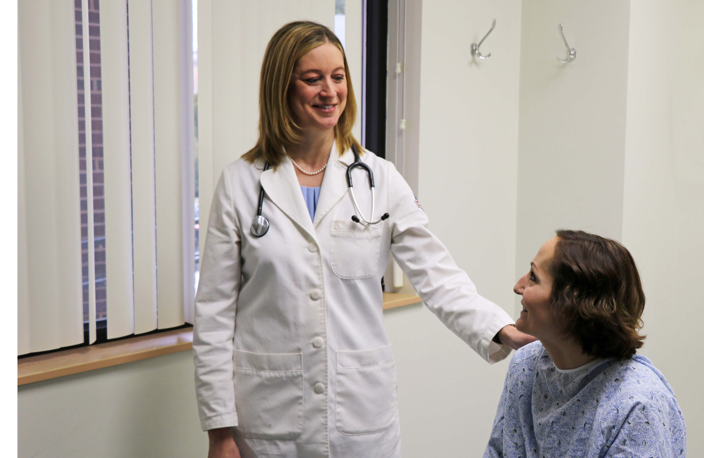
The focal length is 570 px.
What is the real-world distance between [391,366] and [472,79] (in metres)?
1.50

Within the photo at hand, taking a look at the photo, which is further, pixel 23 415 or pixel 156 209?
pixel 156 209

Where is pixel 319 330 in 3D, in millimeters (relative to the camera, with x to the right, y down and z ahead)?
(-74, 233, 1302)

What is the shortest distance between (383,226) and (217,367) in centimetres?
52

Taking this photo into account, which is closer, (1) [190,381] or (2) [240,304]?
(2) [240,304]

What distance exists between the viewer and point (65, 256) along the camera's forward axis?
1464mm

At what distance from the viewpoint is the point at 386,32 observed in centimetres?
230

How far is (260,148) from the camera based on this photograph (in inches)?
55.2

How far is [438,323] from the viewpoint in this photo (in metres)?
2.39

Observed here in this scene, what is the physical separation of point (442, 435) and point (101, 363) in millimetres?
1535

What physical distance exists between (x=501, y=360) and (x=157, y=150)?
3.59 ft

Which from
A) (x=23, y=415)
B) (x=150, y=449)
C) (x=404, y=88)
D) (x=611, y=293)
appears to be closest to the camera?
(x=611, y=293)

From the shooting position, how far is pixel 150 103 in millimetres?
1596

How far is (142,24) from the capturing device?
156 cm

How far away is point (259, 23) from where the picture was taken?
5.93ft

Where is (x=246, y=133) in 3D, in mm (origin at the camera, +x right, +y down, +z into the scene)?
(-336, -304, 1809)

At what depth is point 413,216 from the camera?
1454mm

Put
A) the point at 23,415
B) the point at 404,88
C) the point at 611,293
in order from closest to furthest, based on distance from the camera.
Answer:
the point at 611,293
the point at 23,415
the point at 404,88

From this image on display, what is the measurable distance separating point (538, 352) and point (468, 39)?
1591mm

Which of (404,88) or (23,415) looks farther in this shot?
(404,88)

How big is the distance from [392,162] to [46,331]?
1390 mm

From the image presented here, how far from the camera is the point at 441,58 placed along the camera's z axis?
7.57 ft

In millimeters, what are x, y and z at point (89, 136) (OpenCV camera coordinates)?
(-685, -241, 1481)
